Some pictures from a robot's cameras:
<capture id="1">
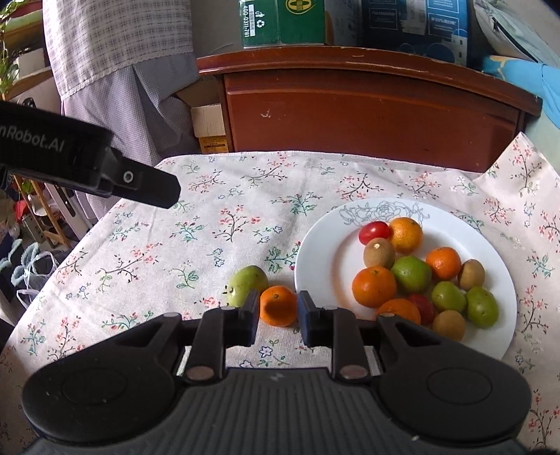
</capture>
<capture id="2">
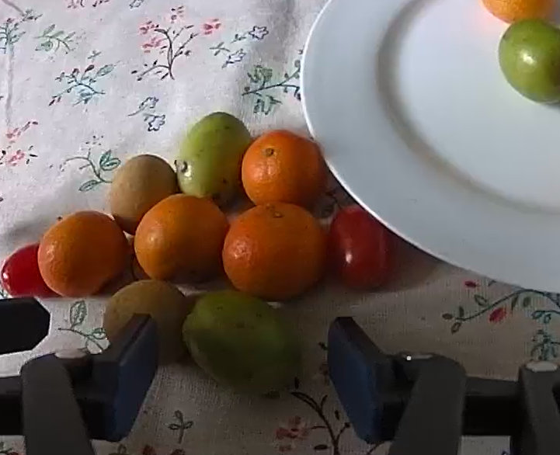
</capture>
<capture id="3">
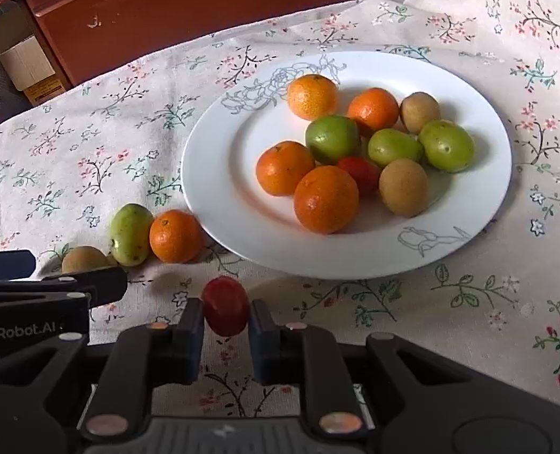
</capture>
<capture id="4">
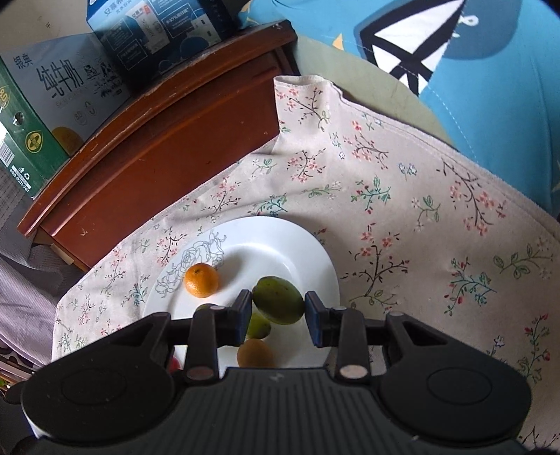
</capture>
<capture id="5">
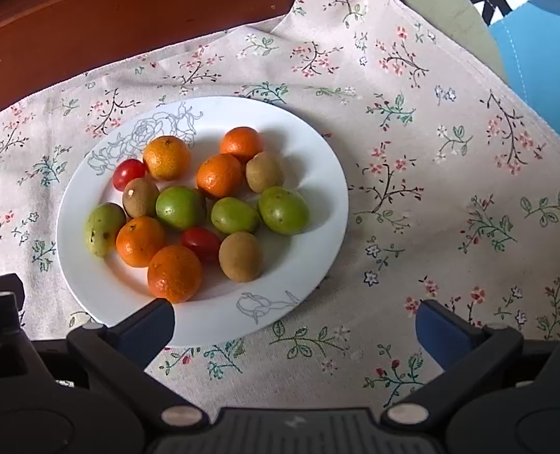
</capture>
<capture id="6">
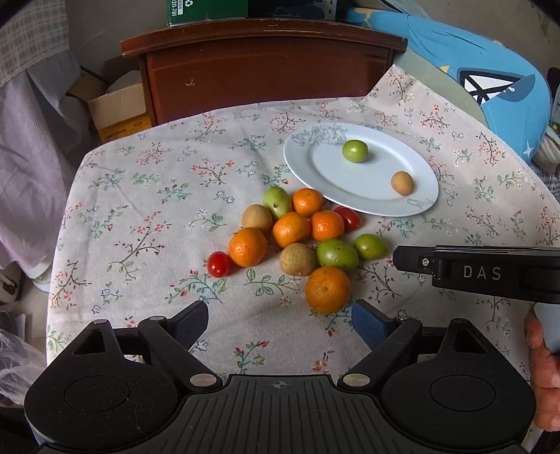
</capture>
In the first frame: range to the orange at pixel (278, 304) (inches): 6.3
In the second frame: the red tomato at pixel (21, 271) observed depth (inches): 7.9
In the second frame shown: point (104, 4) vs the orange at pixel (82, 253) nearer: orange at pixel (82, 253)
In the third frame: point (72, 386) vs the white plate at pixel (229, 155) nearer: point (72, 386)
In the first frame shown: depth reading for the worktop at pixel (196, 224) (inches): 10.9
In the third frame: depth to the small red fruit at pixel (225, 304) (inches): 5.3
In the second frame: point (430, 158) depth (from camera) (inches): 7.6
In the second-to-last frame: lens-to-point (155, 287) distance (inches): 7.9
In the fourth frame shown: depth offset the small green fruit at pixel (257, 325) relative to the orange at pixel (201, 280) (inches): -1.7
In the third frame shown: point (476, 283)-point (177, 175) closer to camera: point (476, 283)
